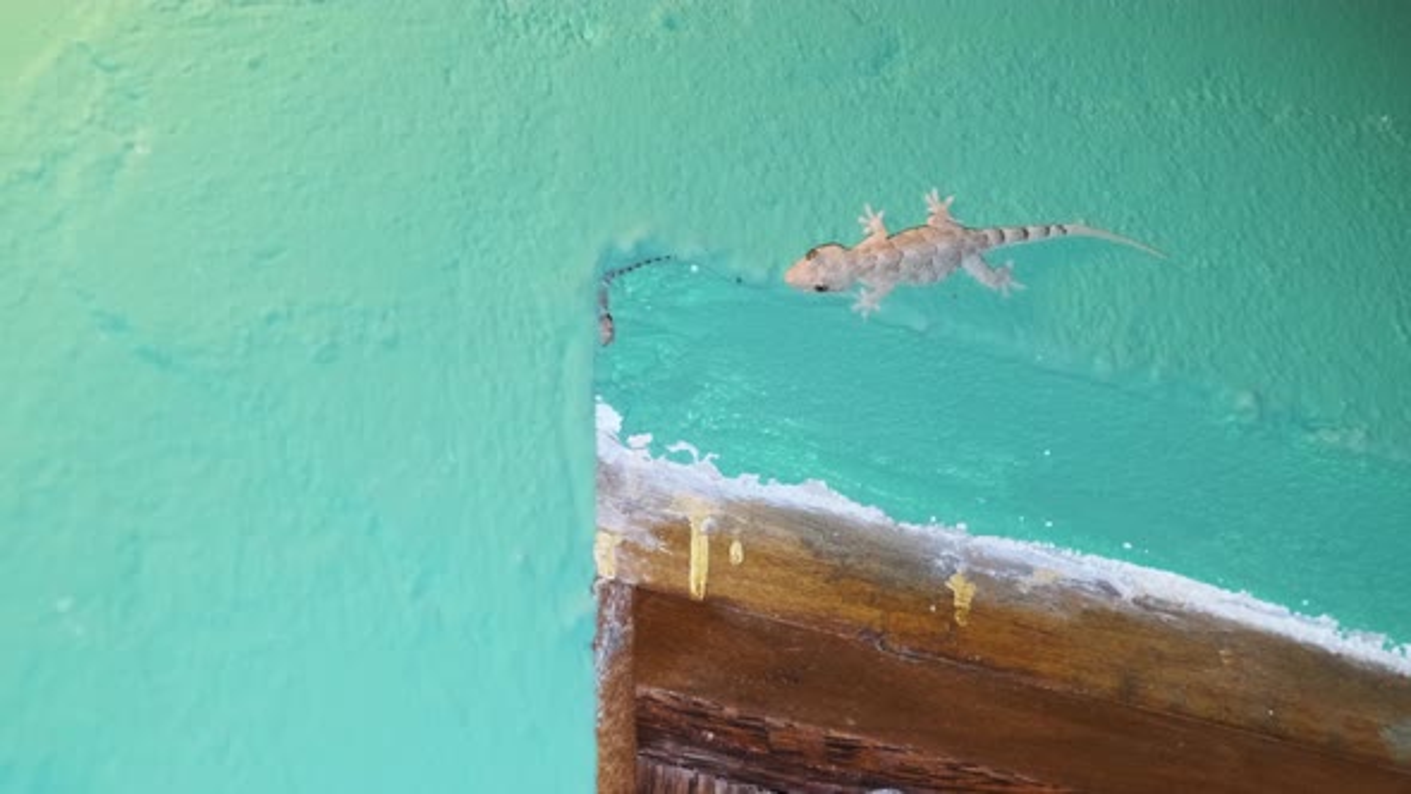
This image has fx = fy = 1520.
the gecko seen at (924, 257) physical width:
1.0 inches
the gecko seen at (924, 257) z-depth:
17.5 inches
the gecko seen at (924, 257) length estimate:
4.3 inches
